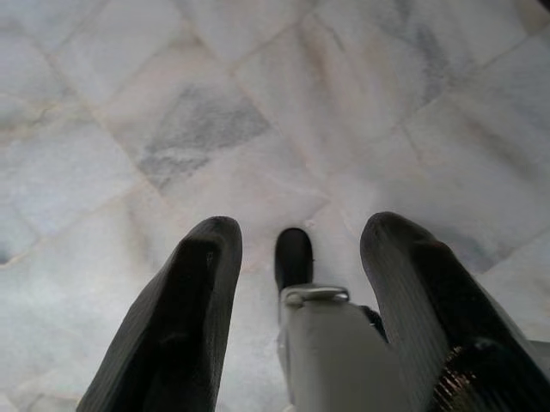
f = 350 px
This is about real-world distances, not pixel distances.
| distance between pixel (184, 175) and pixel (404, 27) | 51.8 cm |
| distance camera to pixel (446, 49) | 68.1 cm |
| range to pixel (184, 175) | 67.3 cm |
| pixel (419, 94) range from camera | 67.5 cm |
